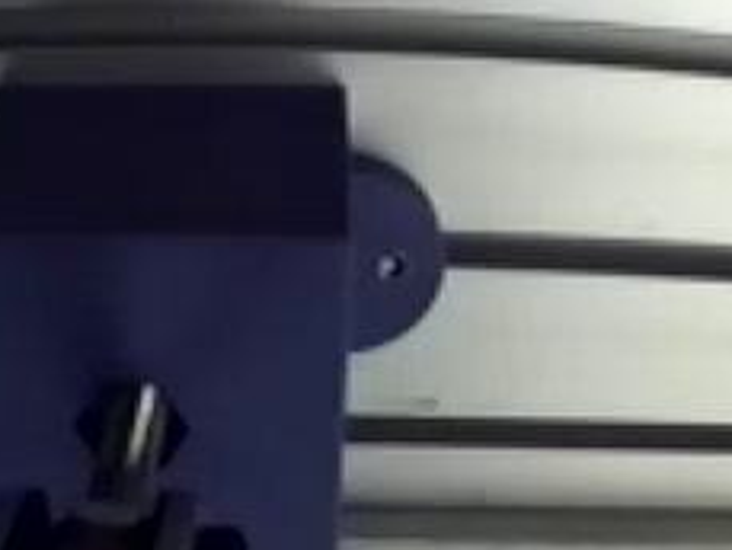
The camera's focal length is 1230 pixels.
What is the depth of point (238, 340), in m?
0.20
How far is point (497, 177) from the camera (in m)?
0.26
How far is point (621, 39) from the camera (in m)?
0.25
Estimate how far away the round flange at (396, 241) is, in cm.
27.4
